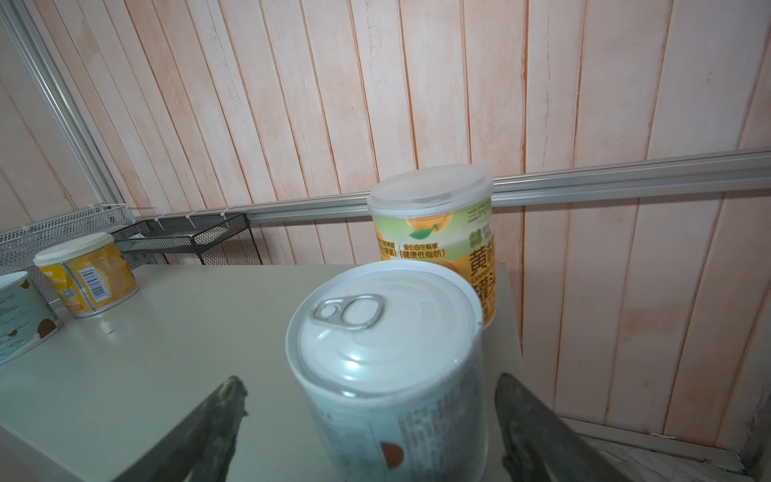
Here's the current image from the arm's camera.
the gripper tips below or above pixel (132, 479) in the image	above
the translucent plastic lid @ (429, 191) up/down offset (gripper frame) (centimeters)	up: 4.2
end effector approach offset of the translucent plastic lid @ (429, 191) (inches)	3.1
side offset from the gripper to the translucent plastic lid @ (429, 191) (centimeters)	right: 3.6
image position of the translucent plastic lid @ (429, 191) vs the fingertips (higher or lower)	higher
